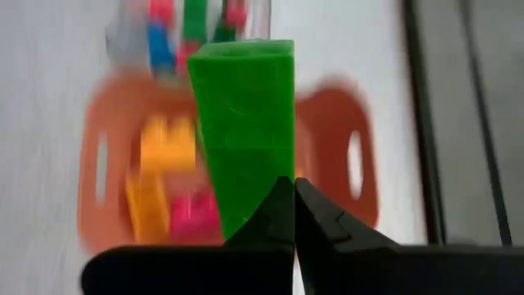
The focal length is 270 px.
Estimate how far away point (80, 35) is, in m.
0.35
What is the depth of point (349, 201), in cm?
33.1
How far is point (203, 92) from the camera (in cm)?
9.5
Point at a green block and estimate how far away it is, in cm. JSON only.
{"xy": [241, 70], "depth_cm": 9.0}
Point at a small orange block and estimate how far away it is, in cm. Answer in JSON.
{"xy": [144, 187], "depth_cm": 29.4}
